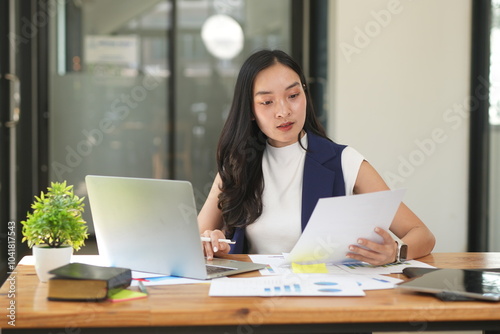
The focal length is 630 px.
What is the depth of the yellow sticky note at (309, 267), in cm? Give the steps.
Edge pixels: (291, 268), (327, 268)
Actual span ≈ 9.3 cm
Span in the image = 327 - 291 = 36 px
Depth = focal length * actual span / span in the image = 630 * 9.3 / 36 = 162.8 cm
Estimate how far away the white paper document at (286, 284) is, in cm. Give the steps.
Edge pixels: (209, 286), (359, 286)
Actual span ≈ 34.1 cm
Span in the image = 359 - 209 = 150 px
Depth = focal length * actual span / span in the image = 630 * 34.1 / 150 = 143.2 cm
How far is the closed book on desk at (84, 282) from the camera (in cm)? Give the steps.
Edge pixels: (48, 282), (130, 283)
Actual span ≈ 17.2 cm
Span in the image = sqrt((130 - 48)^2 + (283 - 282)^2) = 82 px
Depth = focal length * actual span / span in the image = 630 * 17.2 / 82 = 132.1 cm
